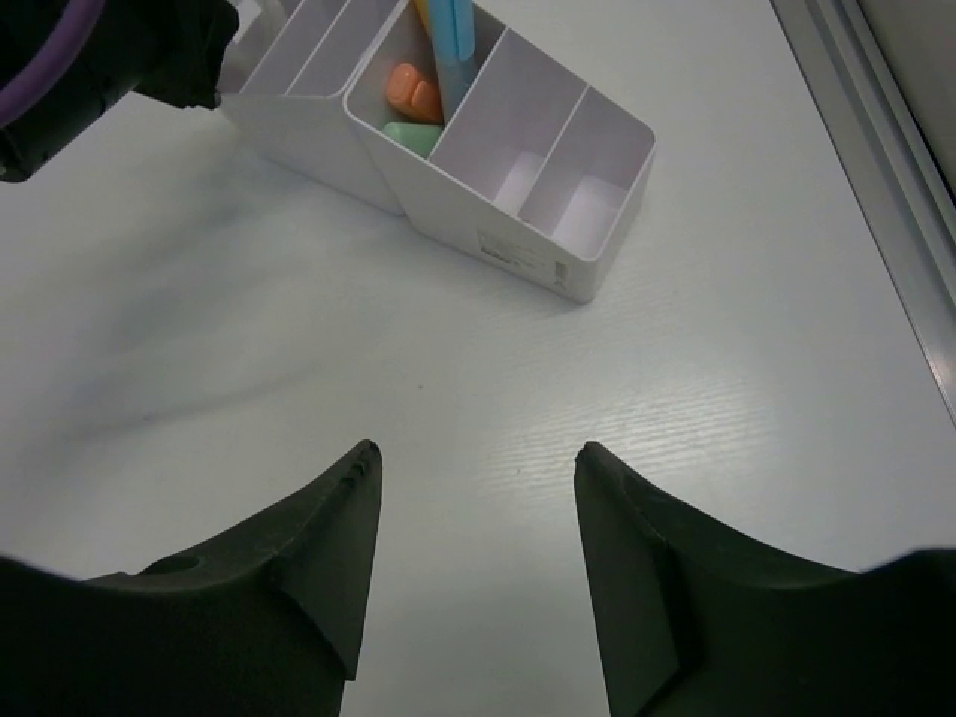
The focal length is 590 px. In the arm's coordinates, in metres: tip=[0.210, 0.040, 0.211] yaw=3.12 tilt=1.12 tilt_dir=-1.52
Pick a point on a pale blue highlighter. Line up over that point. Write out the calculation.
Pale blue highlighter: pixel (459, 45)
Spot straight below the gripper: (533, 498)
Gap right in the image ≈ -0.023 m
Gap up in the image ≈ 0.219 m
Image right, in the arm's axes = (cos(yaw), sin(yaw)) = (cos(3.12), sin(3.12)) = (-1.000, 0.022)
Image up, in the arm's axes = (-sin(yaw), cos(yaw)) = (-0.022, -1.000)
Move = gap right × image right + gap up × image up = -0.023 × (-1.000, 0.022) + 0.219 × (-0.022, -1.000) = (0.018, -0.220) m
Target = tip + move = (0.210, 0.040) + (0.018, -0.220) = (0.228, -0.180) m
Distance to move = √(0.018² + (-0.220)²) = 0.221 m
Lined up already (within 0.02 m)? 0.221 ≥ 0.02, so no
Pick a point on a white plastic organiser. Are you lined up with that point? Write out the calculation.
White plastic organiser: pixel (516, 175)
Spot straight below the gripper: (533, 498)
Gap right in the image ≈ -0.005 m
Gap up in the image ≈ 0.223 m
Image right, in the arm's axes = (cos(yaw), sin(yaw)) = (cos(3.12), sin(3.12)) = (-1.000, 0.022)
Image up, in the arm's axes = (-sin(yaw), cos(yaw)) = (-0.022, -1.000)
Move = gap right × image right + gap up × image up = -0.005 × (-1.000, 0.022) + 0.223 × (-0.022, -1.000) = (0.000, -0.223) m
Target = tip + move = (0.210, 0.040) + (0.000, -0.223) = (0.210, -0.183) m
Distance to move = √(0.000² + (-0.223)²) = 0.223 m
Lined up (within 0.02 m)? 0.223 ≥ 0.02, so no
